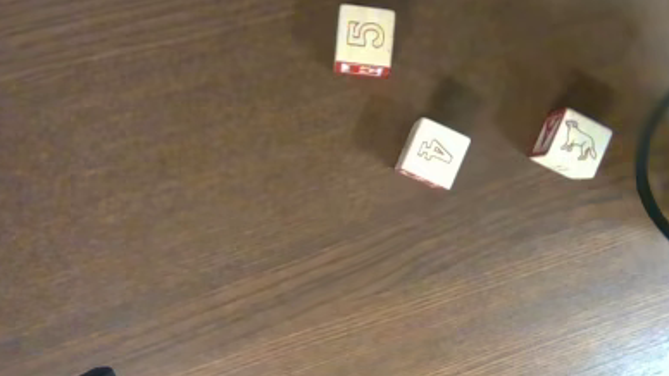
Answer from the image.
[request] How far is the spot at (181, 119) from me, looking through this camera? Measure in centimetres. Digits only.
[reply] 33.0
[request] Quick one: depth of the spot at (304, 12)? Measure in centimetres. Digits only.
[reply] 33.0
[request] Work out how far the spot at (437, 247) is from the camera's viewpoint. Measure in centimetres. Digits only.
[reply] 32.9
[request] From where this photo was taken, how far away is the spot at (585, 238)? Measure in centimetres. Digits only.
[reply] 32.9
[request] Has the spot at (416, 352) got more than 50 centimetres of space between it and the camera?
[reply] No.
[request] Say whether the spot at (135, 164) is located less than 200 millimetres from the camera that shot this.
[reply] No.
